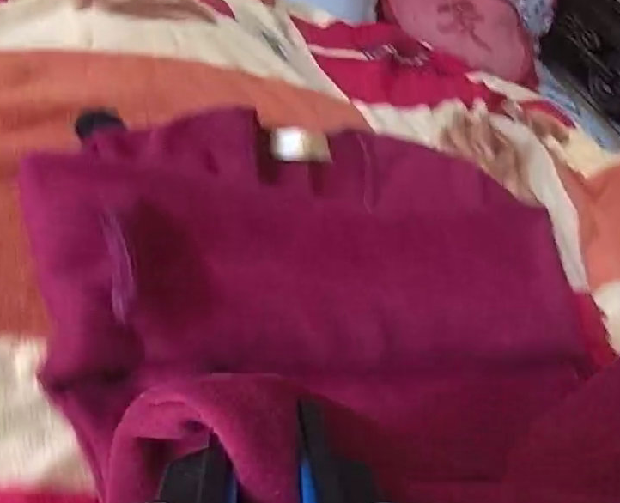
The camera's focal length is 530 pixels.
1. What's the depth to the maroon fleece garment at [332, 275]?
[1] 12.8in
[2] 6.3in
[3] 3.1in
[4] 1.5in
[1]
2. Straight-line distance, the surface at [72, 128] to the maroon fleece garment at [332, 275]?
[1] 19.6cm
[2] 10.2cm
[1]
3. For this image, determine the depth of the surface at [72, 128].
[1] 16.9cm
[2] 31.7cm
[2]
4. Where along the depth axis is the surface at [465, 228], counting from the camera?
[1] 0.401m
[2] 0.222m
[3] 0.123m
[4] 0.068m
[1]
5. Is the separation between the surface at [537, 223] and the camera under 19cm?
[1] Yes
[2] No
[2]
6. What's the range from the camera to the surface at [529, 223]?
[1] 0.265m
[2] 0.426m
[2]
